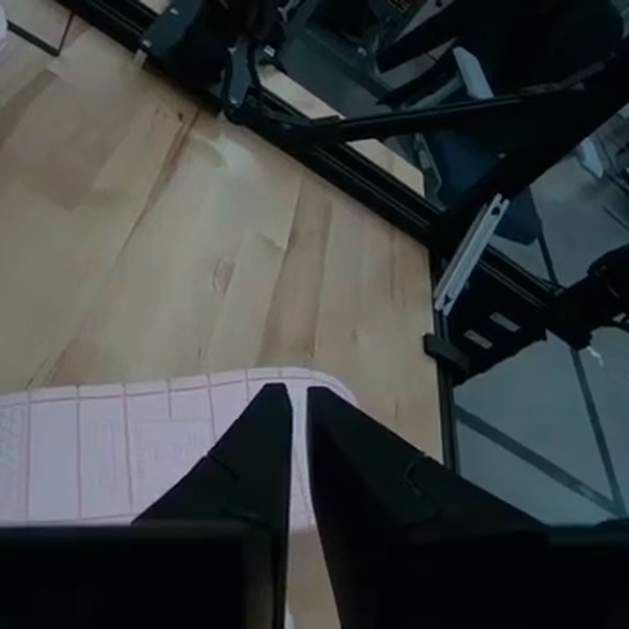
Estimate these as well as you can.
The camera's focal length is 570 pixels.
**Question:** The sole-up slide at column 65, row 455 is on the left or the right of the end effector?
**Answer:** Left, no doubt.

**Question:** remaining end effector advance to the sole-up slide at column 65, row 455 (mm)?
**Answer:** Roughly 152 mm.

